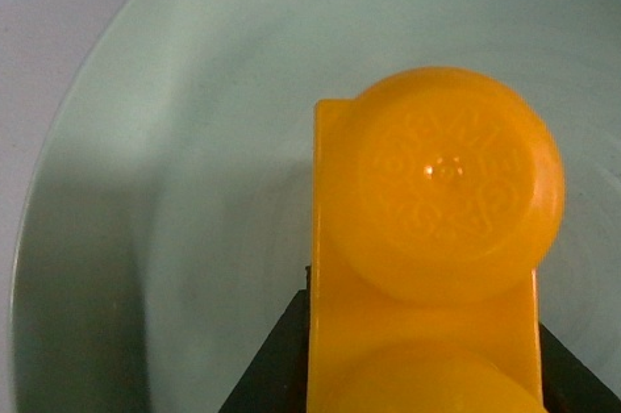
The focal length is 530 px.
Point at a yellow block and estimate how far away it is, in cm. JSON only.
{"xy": [438, 303], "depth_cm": 6.6}
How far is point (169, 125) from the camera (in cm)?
10.9
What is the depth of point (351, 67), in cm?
11.2
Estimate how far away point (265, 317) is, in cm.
10.5
